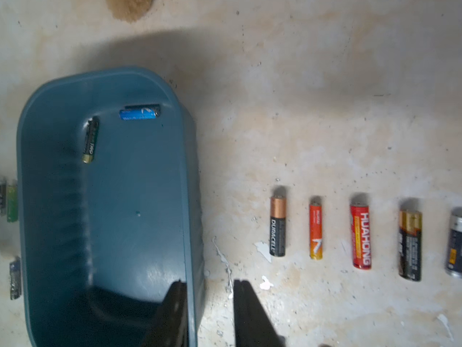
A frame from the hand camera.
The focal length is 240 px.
Is the orange battery at (316, 205) beyond where the jaws end up after a 6.1 cm advance along their pointing direction?
yes
From the gripper's perspective, how far above or below its aim is the blue battery at (135, 112), in centimetres?
up 1.6 cm
Question for the scene: gripper goes 6 cm ahead in its facing direction — is the black battery at (410, 217) still beyond it?
yes
The black battery at (410, 217) sits on which side of the fingers, left or right?
right
